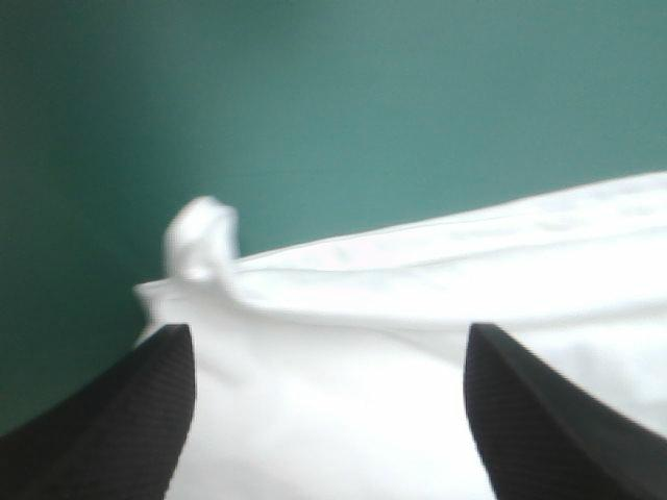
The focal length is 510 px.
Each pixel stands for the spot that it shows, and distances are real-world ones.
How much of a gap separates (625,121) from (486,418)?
0.700ft

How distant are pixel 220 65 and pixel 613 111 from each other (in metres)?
0.195

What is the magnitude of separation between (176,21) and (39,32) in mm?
63

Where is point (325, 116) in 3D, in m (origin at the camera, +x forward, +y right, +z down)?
(0.248, -0.002, -0.052)

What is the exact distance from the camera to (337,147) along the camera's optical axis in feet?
0.808

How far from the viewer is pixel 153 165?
0.777 ft

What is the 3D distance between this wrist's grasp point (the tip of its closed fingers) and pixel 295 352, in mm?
106

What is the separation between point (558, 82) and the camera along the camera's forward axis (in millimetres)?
260

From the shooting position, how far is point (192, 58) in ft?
0.811

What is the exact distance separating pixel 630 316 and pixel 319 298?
0.491ft

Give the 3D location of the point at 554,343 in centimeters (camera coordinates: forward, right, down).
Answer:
(24.3, 10.5, 5.6)

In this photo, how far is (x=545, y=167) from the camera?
0.832ft

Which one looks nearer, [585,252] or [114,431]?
[114,431]

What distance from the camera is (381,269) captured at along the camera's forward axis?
0.233m

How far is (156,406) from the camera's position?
9.6cm

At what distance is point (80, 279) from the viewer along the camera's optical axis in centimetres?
22.7

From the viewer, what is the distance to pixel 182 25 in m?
0.250

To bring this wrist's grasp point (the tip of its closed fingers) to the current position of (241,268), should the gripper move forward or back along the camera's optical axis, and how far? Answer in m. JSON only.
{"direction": "forward", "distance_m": 0.109}

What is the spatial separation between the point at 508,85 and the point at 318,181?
10.7cm

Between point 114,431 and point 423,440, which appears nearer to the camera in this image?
point 114,431

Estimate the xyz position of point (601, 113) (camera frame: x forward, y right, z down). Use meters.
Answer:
(0.260, 0.136, -0.056)

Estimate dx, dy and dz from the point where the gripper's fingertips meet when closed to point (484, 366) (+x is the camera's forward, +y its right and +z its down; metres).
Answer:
(-0.014, 0.030, -0.002)

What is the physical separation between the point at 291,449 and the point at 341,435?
0.86 inches

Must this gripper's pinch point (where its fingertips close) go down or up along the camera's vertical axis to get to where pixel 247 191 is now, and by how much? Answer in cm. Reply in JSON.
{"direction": "up", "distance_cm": 4.7}
